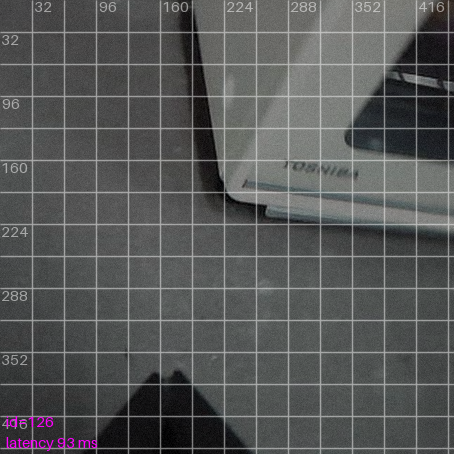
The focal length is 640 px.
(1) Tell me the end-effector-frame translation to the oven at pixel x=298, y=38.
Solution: Should be 5.1 centimeters to the right, 5.5 centimeters up and 16.2 centimeters forward.
